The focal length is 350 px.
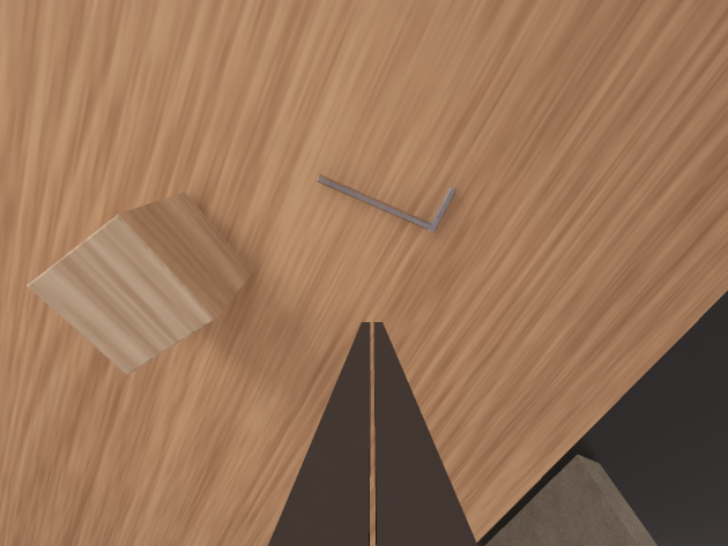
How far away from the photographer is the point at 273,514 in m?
0.255

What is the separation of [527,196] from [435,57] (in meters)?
0.076

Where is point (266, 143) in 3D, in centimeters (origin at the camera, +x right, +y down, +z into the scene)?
(-4.5, -5.9, 15.8)

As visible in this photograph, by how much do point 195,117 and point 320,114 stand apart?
2.19 inches

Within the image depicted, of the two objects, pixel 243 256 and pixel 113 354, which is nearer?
pixel 113 354

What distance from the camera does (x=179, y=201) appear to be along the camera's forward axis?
15.8 centimetres

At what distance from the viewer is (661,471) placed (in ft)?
4.794

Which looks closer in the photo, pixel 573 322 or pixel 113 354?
pixel 113 354

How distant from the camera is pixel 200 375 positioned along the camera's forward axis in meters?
0.208

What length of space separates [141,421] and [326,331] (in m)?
0.138

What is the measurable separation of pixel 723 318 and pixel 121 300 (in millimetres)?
1696

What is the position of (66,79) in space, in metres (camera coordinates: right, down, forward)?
(-0.128, -0.083, 0.149)

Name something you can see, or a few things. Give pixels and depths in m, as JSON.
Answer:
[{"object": "block", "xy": [145, 281], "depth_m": 0.130}, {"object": "hex key", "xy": [391, 208], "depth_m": 0.166}]

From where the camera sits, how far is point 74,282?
0.130 meters

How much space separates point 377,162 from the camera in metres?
0.161

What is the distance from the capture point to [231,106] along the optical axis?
153 millimetres

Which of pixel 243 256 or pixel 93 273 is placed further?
pixel 243 256

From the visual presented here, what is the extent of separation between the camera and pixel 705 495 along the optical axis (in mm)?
1517
